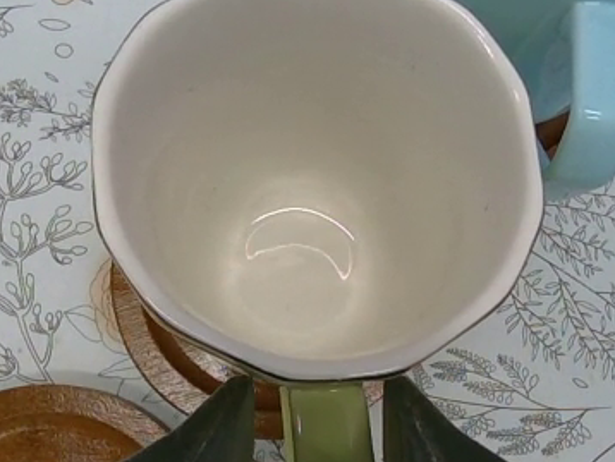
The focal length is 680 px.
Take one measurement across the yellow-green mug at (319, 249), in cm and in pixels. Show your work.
Physical size ~ 7.5 cm
Edges: (181, 334), (530, 121)
Size in the image = sqrt((530 - 181)**2 + (334 - 121)**2) = 409 px
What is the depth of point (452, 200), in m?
0.145
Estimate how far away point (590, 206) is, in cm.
25.5
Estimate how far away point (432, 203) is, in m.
0.151
